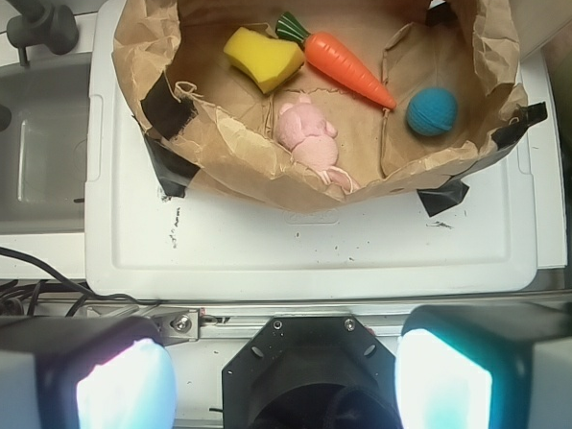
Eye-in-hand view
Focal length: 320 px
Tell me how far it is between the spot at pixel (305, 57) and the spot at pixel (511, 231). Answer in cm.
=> 24.4 centimetres or so.
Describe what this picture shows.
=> A gripper's view of a taped brown paper bag on a white plastic surface, holding a toy carrot, a yellow block, a pink animal-shaped toy and a blue ball.
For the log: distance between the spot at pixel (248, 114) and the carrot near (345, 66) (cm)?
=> Close to 9.4 centimetres.
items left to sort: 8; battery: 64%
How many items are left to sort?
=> There are 8 items left to sort.
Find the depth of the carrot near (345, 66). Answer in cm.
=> Estimated at 27.4 centimetres.
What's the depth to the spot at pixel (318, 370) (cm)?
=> It's 20.7 centimetres away.
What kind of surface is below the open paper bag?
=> A white plastic surface.
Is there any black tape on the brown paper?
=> Yes, there are pieces of black tape on the brown paper.
